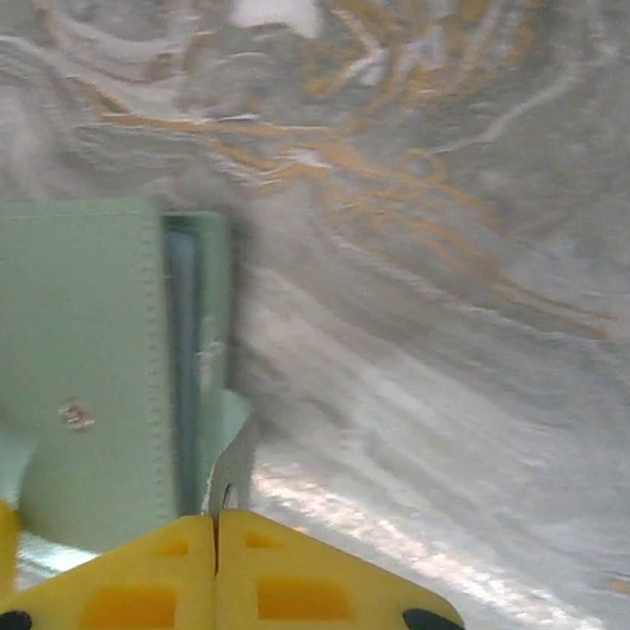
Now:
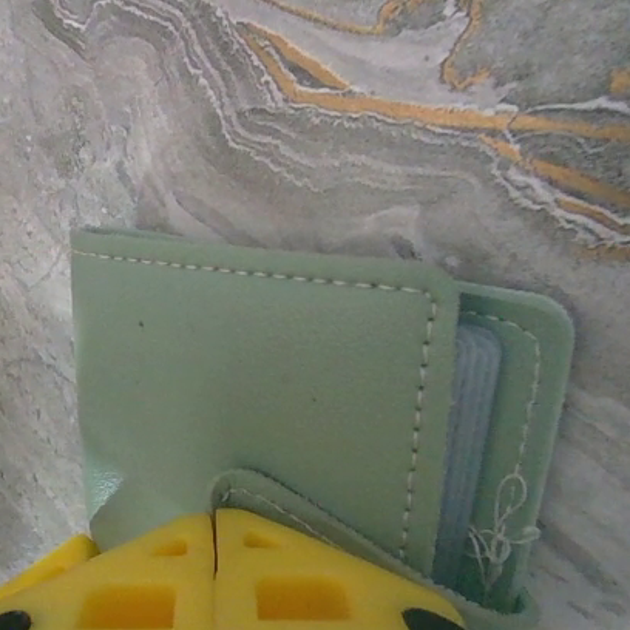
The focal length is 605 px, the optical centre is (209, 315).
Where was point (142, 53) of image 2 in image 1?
[13, 96]
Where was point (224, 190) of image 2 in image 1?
[67, 177]
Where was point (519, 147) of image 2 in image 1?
[214, 140]
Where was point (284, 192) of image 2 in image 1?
[101, 175]
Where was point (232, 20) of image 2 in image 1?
[65, 76]
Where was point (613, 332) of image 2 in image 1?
[265, 233]
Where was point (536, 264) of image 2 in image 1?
[228, 202]
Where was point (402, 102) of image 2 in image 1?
[158, 119]
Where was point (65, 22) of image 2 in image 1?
out of view
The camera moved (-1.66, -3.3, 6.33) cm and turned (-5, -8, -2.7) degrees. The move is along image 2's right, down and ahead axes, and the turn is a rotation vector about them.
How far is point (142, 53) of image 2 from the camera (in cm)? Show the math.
Same point in image 1: (13, 96)
Lens distortion: small
Corrected for the turn = (13, 96) rotated by (5, 8, 2.7) degrees = (109, 36)
Parallax in x = 109 - 142 = -33 px
Pixels from centre = 109 - 209 = -100 px
Depth = (focal length * move right - pixels from centre * move ahead) / parallax = (605 * (-1.66) - (-100) * 6.33) / (-33) = (-1004.3 - (-633)) / (-33) = -371.3 / (-33) = 11.3 cm
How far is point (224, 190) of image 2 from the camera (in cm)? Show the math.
Same point in image 1: (67, 177)
Lens distortion: small
Corrected for the turn = (67, 177) rotated by (5, 8, 2.7) degrees = (159, 119)
Parallax in y = 119 - 190 = -71 px
Pixels from centre = 119 - 315 = -196 px
Depth = (focal length * move down - pixels from centre * move ahead) / parallax = (605 * (-3.3) - (-196) * 6.33) / (-71) = (-1996.5 - (-1240.68)) / (-71) = -755.82 / (-71) = 10.6 cm
